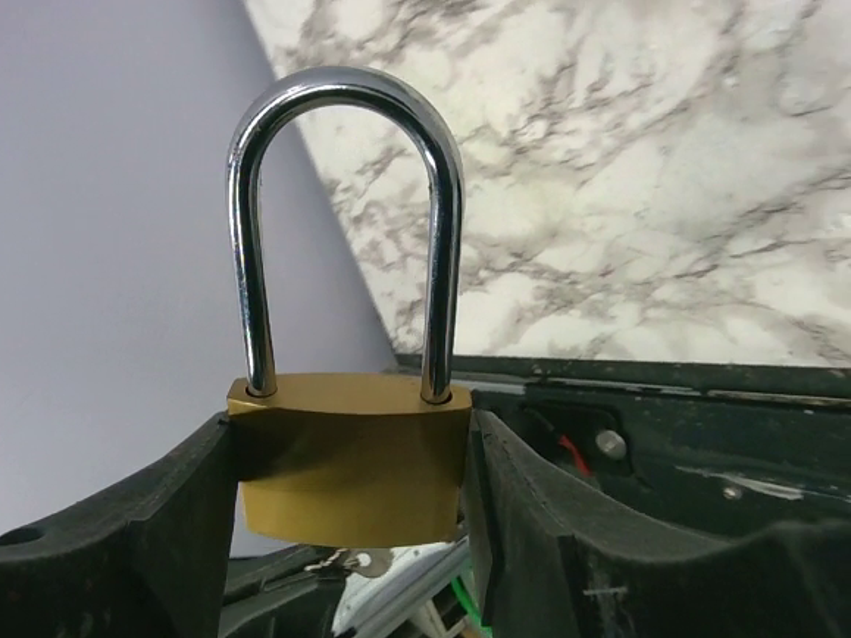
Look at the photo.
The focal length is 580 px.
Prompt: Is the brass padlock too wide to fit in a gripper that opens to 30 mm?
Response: Yep.

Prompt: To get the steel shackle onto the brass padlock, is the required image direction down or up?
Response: Down.

